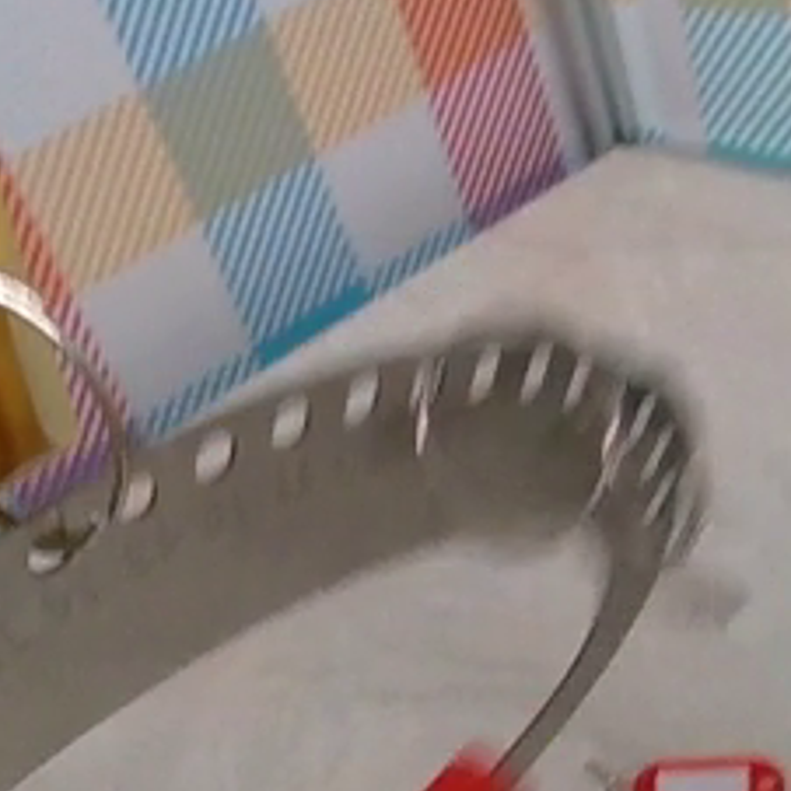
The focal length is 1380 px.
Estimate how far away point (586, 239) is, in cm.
80.0
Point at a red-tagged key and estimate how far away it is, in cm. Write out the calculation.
Position in the image: (670, 785)
Endpoints: (603, 785), (785, 785)
Size in the image = 785 - 603 = 182 px
Actual size ≈ 6.0 cm
Distance = focal length · actual size / size in the image = 1380 · 6.0 / 182 = 45.5 cm
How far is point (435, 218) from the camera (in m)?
0.91
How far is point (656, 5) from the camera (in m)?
0.85
